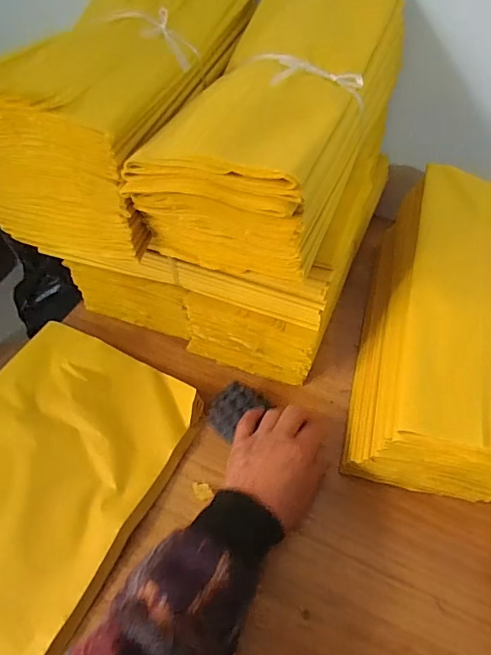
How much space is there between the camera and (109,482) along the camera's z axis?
430 mm

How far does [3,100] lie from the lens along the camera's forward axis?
0.322m

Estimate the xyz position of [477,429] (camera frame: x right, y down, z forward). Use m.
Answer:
(0.176, 0.077, 0.321)

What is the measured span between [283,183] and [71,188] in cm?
17.8

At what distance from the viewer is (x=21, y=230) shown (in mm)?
430

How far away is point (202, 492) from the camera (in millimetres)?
432

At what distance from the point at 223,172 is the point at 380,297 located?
11.30 inches

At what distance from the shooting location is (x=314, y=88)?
344 millimetres

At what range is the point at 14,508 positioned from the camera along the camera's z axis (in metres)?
0.420

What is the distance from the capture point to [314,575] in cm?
38.4

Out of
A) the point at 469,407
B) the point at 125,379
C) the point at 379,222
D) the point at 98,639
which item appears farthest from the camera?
the point at 379,222

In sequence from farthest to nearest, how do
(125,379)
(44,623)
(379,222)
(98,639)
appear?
1. (379,222)
2. (125,379)
3. (44,623)
4. (98,639)

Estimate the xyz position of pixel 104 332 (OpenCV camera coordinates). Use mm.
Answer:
(-164, 6, 551)

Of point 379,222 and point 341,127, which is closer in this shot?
point 341,127

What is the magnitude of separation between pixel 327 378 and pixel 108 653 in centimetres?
31.5

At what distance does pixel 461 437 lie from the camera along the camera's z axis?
12.69 inches

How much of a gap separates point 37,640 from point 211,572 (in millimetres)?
168

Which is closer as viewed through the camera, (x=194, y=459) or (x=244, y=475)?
(x=244, y=475)

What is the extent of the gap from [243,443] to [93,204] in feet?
0.784

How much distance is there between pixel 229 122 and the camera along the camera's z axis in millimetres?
316

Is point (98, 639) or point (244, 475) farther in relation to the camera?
point (244, 475)

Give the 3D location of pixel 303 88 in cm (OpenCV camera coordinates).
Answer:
(4.6, -18.1, 33.8)

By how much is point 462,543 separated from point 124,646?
297 mm
